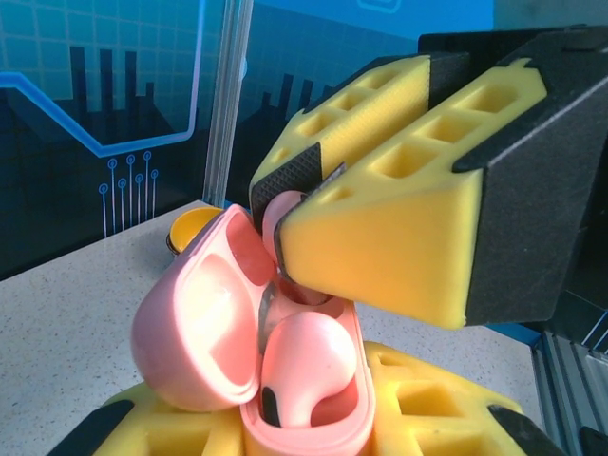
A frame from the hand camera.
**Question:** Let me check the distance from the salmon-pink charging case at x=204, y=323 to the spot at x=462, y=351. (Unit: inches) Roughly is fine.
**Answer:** 24 inches.

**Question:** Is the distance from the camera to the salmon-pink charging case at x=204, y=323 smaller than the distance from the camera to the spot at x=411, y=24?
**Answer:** Yes.

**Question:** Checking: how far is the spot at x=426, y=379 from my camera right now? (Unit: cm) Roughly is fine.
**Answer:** 7 centimeters.

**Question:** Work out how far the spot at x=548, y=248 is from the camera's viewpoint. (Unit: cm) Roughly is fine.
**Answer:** 7 centimeters.

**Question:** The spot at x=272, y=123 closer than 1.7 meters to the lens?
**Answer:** Yes.

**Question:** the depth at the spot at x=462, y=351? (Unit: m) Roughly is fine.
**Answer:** 0.57 meters.

